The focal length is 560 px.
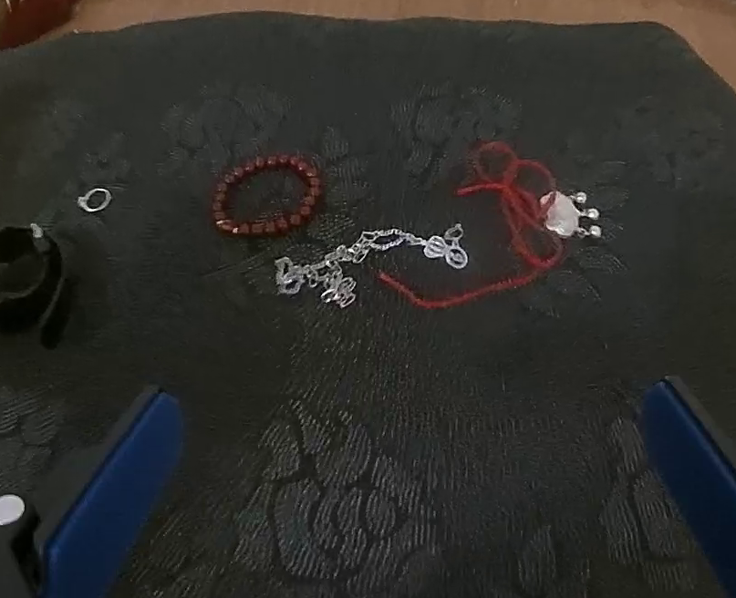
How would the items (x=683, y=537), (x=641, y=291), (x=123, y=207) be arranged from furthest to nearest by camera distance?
(x=123, y=207), (x=641, y=291), (x=683, y=537)

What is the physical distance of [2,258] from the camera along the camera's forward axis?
282 mm

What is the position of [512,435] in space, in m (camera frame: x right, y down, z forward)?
(0.066, 0.065, 0.251)

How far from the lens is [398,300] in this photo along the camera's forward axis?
291 mm

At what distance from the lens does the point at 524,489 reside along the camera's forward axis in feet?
0.780

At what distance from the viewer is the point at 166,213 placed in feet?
1.075

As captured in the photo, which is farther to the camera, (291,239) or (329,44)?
(329,44)

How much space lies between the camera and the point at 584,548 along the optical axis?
220 millimetres

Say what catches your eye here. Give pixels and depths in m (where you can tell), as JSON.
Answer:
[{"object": "small silver ring", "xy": [94, 200]}, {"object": "silver chain", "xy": [340, 255]}, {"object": "pendant", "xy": [562, 214], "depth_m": 0.315}, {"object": "red bead bracelet", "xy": [269, 191]}, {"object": "black strap", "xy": [15, 278], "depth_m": 0.278}, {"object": "dark patterned cloth", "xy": [411, 529], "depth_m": 0.232}]

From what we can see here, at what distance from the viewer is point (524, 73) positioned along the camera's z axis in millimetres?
386

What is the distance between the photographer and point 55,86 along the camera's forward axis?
1.332ft

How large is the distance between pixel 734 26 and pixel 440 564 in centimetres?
164.3

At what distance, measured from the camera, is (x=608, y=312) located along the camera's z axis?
0.921 feet

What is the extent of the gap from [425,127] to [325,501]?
9.58 inches

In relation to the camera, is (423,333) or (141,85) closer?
(423,333)

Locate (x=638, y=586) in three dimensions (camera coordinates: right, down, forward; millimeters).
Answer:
(117, 134, 206)

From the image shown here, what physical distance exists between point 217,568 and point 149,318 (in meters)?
0.138

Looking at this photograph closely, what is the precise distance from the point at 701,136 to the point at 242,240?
0.331m
